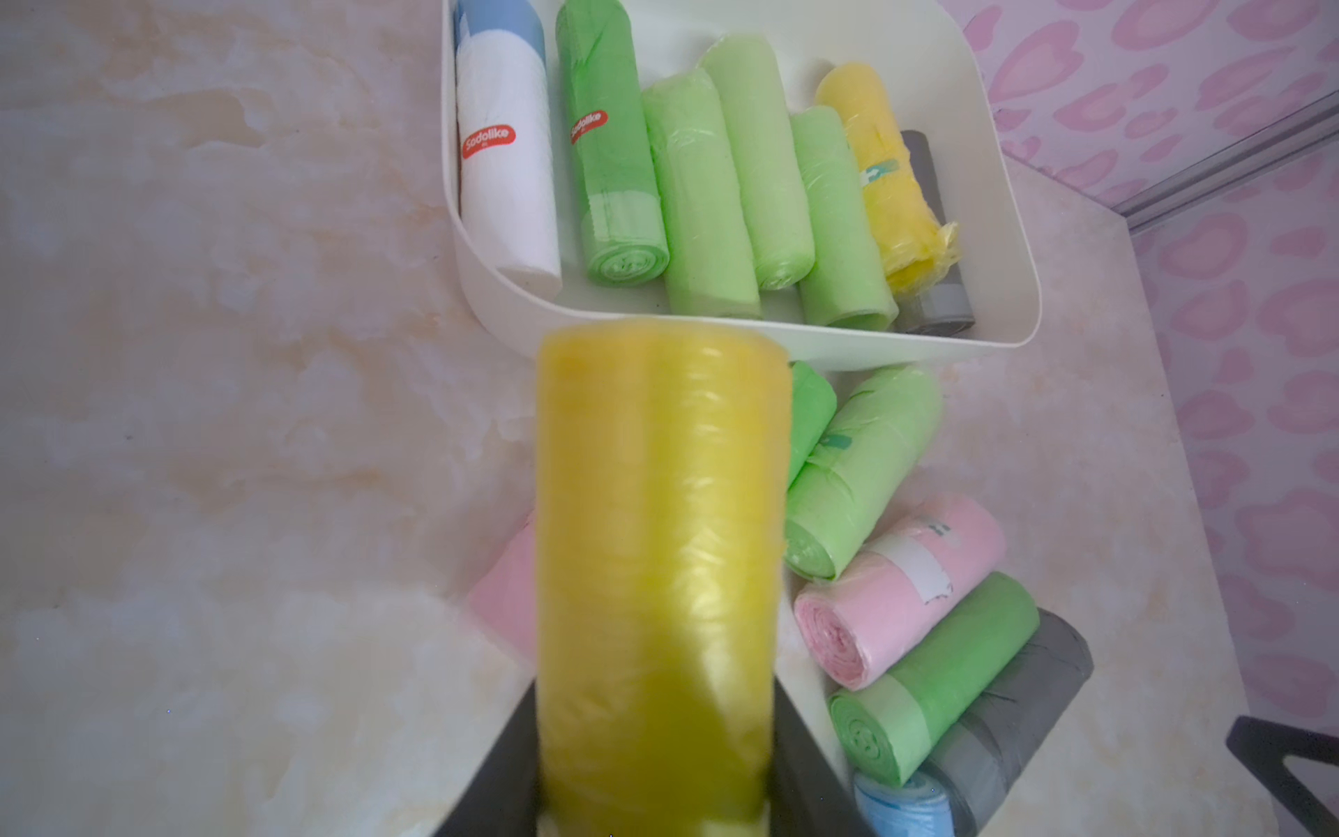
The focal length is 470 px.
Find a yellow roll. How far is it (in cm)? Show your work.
Location: (918, 245)
Edge pixels: (847, 64), (934, 283)
Apparent size = √((934 - 847)² + (283 - 64)²) = 236 px
Real size ≈ 16.5 cm
Distance = focal length × real size / apparent size = 470 × 16.5 / 236 = 32.9 cm
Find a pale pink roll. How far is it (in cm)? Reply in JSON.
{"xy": [867, 617], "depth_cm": 23.5}
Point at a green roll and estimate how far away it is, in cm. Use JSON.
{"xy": [741, 59], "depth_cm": 28.9}
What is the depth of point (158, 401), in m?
0.184
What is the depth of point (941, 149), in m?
0.355
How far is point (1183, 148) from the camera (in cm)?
51.7
